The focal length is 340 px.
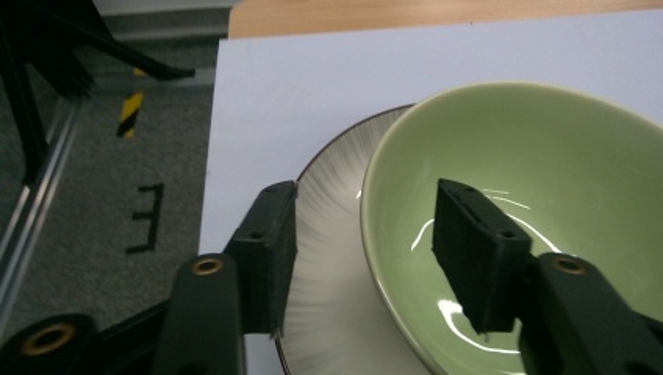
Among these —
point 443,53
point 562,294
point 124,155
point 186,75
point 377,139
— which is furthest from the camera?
point 186,75

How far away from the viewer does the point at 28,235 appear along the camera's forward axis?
0.896 meters

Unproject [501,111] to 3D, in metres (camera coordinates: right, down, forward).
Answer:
(0.069, -0.031, 0.138)

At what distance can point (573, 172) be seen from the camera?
0.475 feet

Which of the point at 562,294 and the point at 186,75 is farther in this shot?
the point at 186,75

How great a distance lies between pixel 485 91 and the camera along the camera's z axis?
132mm

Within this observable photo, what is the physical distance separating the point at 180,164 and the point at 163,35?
1.539ft

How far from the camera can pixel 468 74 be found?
0.240m

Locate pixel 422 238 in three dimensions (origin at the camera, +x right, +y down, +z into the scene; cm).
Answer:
(4.4, 2.4, 16.4)

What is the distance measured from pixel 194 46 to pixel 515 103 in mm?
1301

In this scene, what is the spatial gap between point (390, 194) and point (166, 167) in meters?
1.001

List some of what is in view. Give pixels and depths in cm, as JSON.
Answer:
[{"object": "plate", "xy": [329, 235], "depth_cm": 16.2}]

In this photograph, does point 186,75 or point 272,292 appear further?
point 186,75

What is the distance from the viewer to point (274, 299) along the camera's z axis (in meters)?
0.074

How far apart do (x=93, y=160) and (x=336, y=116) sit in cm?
107.7

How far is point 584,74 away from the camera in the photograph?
240mm

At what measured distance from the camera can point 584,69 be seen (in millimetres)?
242

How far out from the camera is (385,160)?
0.125 m
